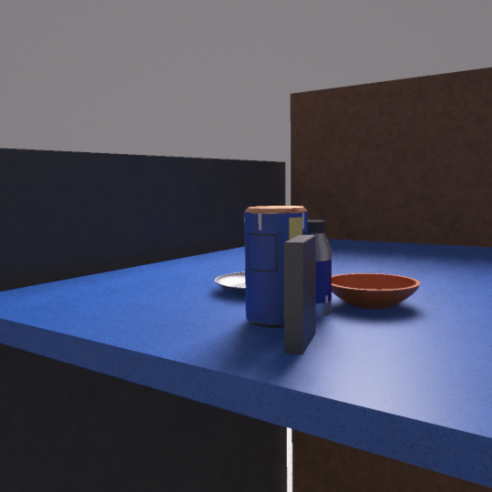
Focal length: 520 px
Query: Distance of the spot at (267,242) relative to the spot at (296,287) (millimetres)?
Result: 90 millimetres.
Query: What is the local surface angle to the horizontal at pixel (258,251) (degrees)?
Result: 90 deg.
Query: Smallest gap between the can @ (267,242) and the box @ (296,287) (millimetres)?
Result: 19 millimetres.
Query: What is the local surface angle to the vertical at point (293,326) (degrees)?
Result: 0 deg.
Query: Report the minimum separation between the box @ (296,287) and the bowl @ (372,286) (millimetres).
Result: 97 millimetres.
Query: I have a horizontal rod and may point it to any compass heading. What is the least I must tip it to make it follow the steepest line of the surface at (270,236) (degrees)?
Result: 90 deg.
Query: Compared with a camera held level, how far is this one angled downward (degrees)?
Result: 7 deg.
